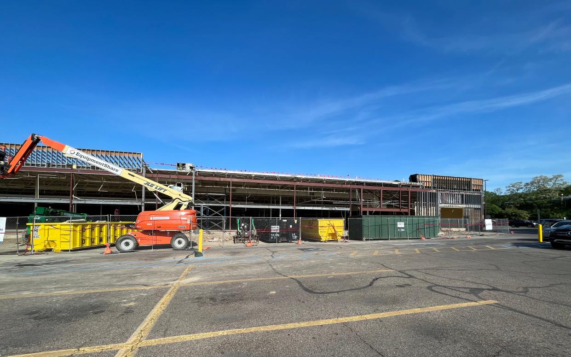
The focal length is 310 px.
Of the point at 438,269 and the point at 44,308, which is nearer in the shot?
the point at 44,308

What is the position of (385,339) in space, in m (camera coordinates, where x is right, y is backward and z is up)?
(1.36, -4.27, -2.19)

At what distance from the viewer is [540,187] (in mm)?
77688

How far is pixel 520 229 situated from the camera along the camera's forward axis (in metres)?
45.2

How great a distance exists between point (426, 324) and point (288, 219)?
1898 cm

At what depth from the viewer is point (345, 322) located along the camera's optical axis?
497 cm

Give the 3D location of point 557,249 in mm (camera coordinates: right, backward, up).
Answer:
(13684, -15805, -3589)

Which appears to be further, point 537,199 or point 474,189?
point 537,199

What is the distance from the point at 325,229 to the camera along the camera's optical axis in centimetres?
2514

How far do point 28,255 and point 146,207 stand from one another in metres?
19.0

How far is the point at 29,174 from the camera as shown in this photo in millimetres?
27344

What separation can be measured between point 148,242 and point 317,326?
14.5 metres

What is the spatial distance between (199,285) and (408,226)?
23.5 m

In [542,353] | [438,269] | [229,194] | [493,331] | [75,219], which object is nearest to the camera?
[542,353]

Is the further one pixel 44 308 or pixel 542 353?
pixel 44 308

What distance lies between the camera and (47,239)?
1614 cm

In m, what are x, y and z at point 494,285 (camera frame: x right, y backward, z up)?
(4.92, -7.39, -2.51)

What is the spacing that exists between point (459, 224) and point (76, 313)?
39756 mm

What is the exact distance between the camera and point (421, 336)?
14.3ft

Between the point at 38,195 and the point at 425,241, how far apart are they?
121 feet

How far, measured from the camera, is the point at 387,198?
147 ft

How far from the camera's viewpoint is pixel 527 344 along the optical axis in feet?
13.5

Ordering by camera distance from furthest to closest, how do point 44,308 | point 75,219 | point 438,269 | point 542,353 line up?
point 75,219 > point 438,269 > point 44,308 > point 542,353
